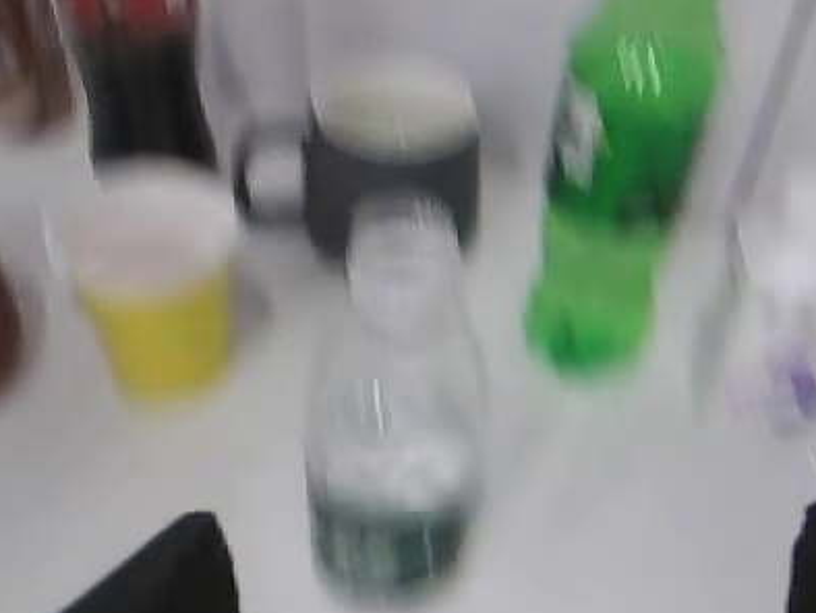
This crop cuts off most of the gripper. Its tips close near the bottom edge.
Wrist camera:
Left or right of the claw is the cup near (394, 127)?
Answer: Left.
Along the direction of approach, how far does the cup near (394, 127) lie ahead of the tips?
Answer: 38.7cm.
